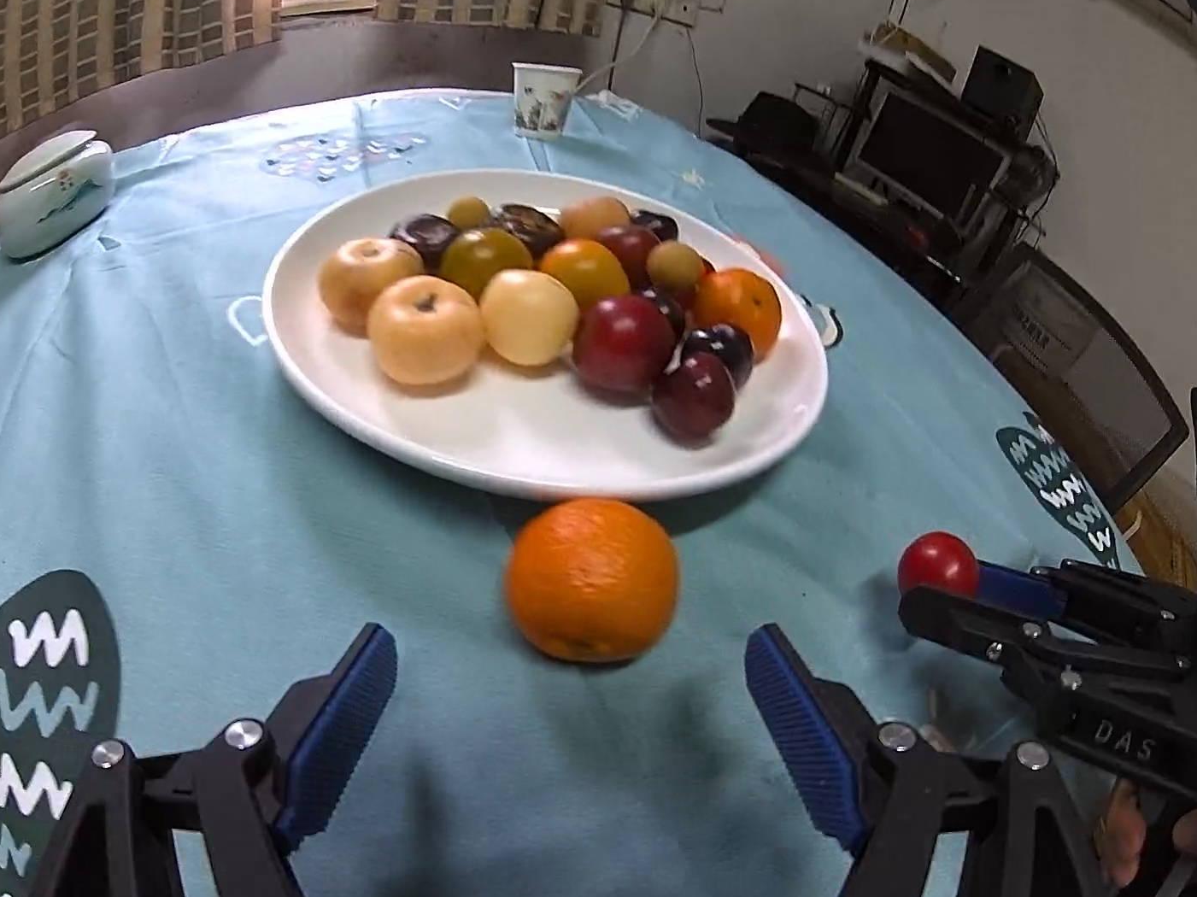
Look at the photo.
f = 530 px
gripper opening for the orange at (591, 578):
4.4 centimetres.
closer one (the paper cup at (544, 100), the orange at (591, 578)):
The orange.
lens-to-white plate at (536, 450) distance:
18.4 centimetres.
